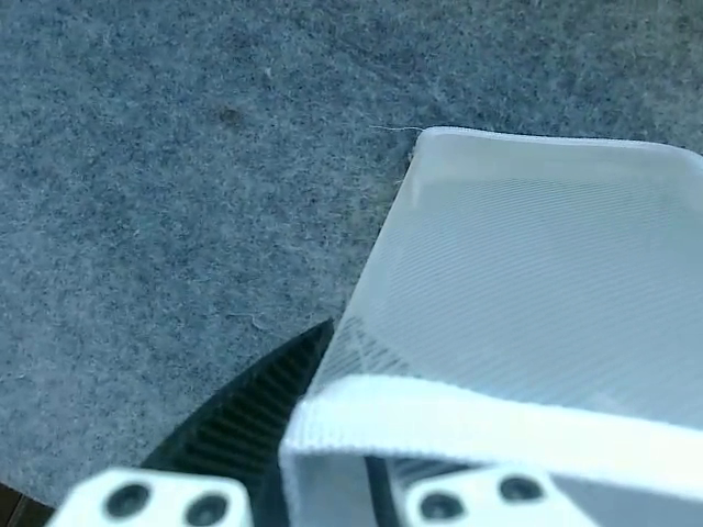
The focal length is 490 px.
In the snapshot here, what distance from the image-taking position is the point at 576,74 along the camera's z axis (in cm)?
26.3

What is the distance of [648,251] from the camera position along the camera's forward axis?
24.2cm

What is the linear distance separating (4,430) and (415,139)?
0.313 meters

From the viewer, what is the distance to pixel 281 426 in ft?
0.323

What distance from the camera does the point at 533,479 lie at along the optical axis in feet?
0.246

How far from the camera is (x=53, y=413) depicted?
1.016 ft

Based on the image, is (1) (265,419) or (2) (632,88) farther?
(2) (632,88)

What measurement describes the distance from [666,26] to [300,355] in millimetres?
269

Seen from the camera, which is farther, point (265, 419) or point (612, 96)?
point (612, 96)

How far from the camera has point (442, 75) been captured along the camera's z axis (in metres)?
0.268

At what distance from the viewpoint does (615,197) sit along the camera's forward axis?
248mm

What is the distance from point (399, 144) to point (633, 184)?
12.1cm

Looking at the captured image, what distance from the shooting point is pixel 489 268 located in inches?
9.73

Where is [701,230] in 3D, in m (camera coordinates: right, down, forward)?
(0.169, -0.019, 0.240)

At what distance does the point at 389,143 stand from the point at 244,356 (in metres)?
0.152

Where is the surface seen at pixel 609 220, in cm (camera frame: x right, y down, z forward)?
(12.8, -2.5, 24.6)
